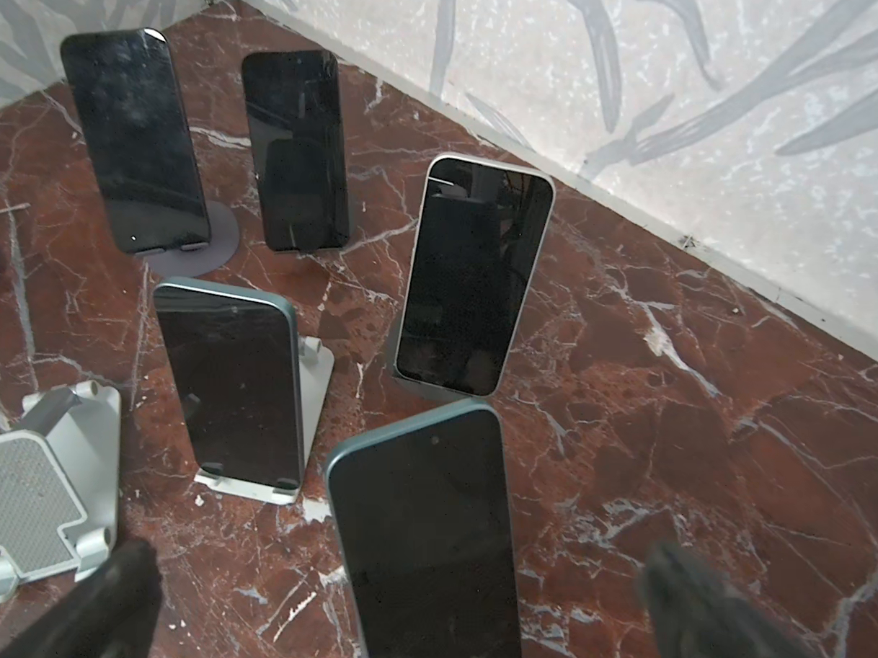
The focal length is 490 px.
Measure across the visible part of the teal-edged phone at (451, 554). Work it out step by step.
Physical span ≈ 7.1 cm
Edge pixels: (349, 578), (511, 541)
Span in pixels = √((511 - 349)² + (578 - 541)²) = 166 px
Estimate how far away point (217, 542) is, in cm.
31.3
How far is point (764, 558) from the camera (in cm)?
31.4
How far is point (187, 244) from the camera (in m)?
0.389
